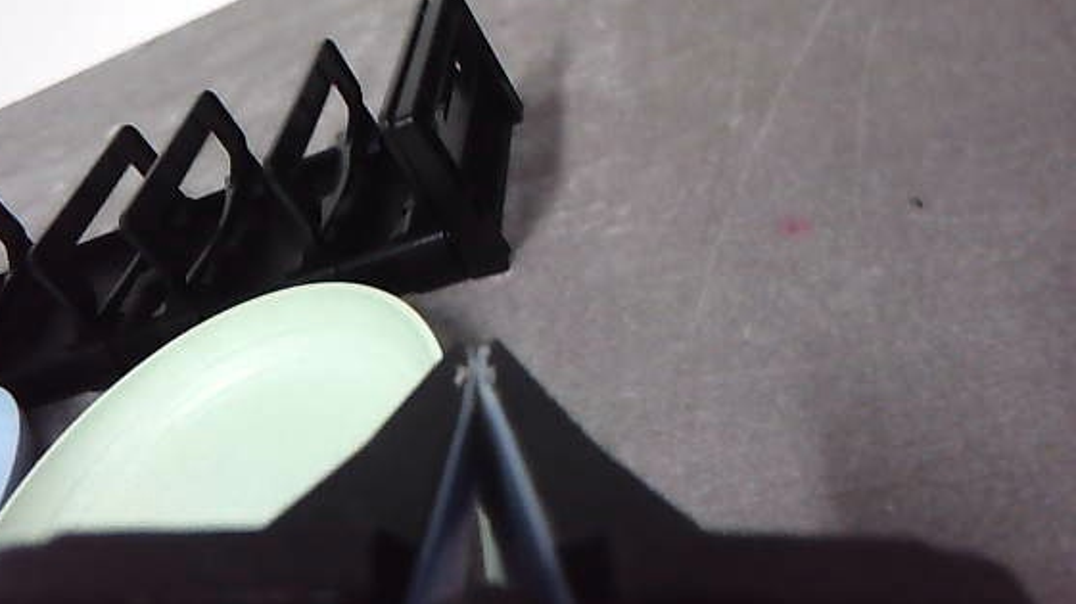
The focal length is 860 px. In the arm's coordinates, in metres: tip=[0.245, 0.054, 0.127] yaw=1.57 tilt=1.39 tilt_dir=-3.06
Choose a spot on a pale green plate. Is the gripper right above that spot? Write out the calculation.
Pale green plate: pixel (213, 438)
Spot straight below the gripper: below the image
Offset right in the image ≈ -0.173 m
Offset up in the image ≈ 0.147 m
Image right, in the arm's axes = (cos(yaw), sin(yaw)) = (cos(1.57), sin(1.57)) = (0.001, 1.000)
Image up, in the arm's axes = (-sin(yaw), cos(yaw)) = (-1.000, 0.001)
Move = offset right × image right + offset up × image up = -0.173 × (0.001, 1.000) + 0.147 × (-1.000, 0.001) = (-0.147, -0.173) m
New position = tip + move = (0.245, 0.054) + (-0.147, -0.173) = (0.098, -0.119) m
Length of the move = √((-0.147)² + (-0.173)²) = 0.227 m
Lined up (within 0.02 m)? 0.227 ≥ 0.02, so no
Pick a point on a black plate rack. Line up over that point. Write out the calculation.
Black plate rack: pixel (190, 248)
Spot straight below the gripper: below the image
Offset right in the image ≈ -0.181 m
Offset up in the image ≈ 0.227 m
Image right, in the arm's axes = (cos(yaw), sin(yaw)) = (cos(1.57), sin(1.57)) = (0.001, 1.000)
Image up, in the arm's axes = (-sin(yaw), cos(yaw)) = (-1.000, 0.001)
Move = offset right × image right + offset up × image up = -0.181 × (0.001, 1.000) + 0.227 × (-1.000, 0.001) = (-0.227, -0.181) m
New position = tip + move = (0.245, 0.054) + (-0.227, -0.181) = (0.018, -0.127) m
Length of the move = √((-0.227)² + (-0.181)²) = 0.290 m
Lined up before moving (within 0.02 m)? 0.290 ≥ 0.02, so no
